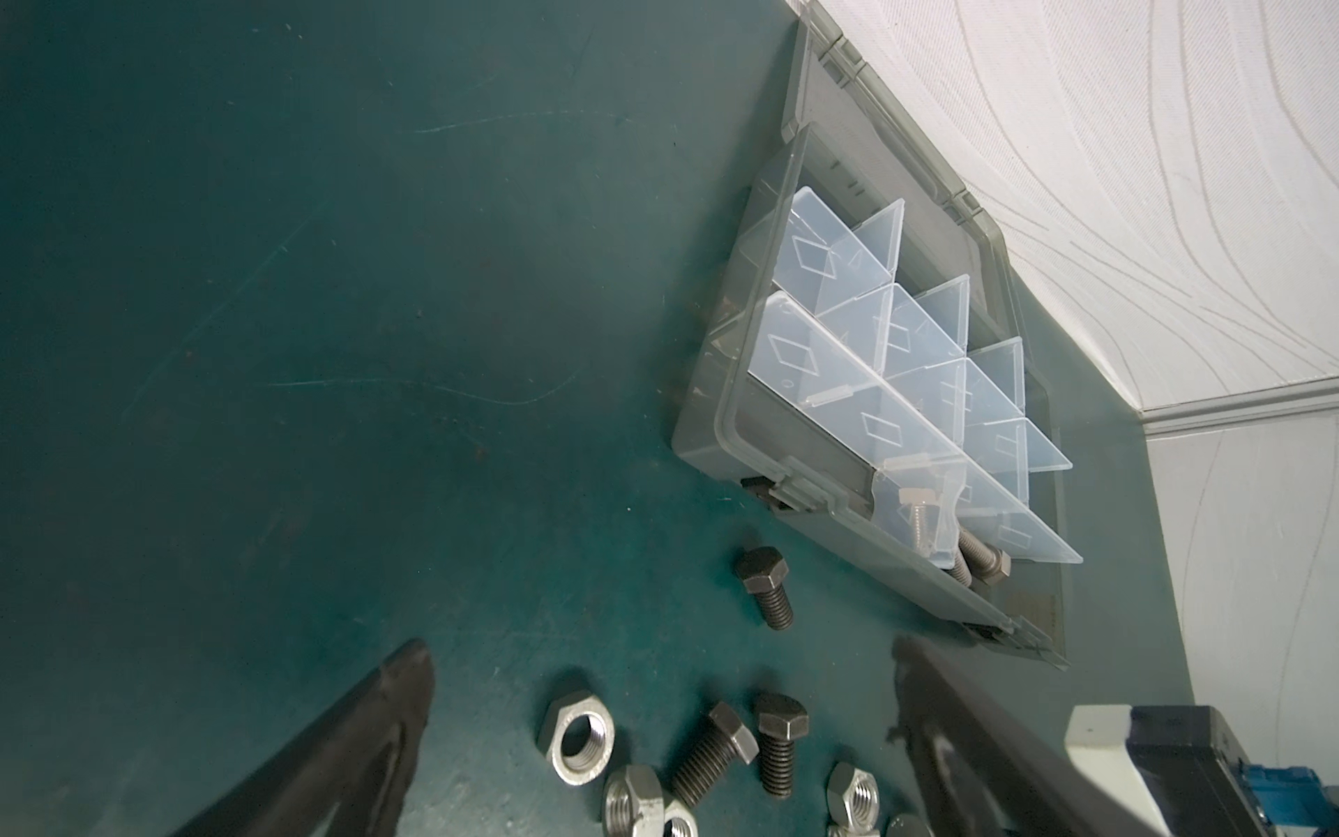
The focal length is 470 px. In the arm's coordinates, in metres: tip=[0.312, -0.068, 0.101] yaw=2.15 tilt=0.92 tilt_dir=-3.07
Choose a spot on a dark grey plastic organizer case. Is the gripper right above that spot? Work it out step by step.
Dark grey plastic organizer case: pixel (713, 413)
Going straight down, the gripper lands at: (516, 625)
Offset right in the picture ≈ 0.062 m
Offset up in the picture ≈ 0.074 m
Picture right, in the arm's axes = (cos(yaw), sin(yaw)) = (cos(2.15), sin(2.15)) = (-0.547, 0.837)
Picture up, in the arm's axes = (-sin(yaw), cos(yaw)) = (-0.837, -0.547)
Move = offset right × picture right + offset up × picture up = 0.062 × (-0.547, 0.837) + 0.074 × (-0.837, -0.547) = (-0.096, 0.011) m
Target = tip + move = (0.312, -0.068) + (-0.096, 0.011) = (0.216, -0.057) m
Distance to move = √((-0.096)² + 0.011²) = 0.097 m
Lined up (within 0.02 m)? 0.097 ≥ 0.02, so no
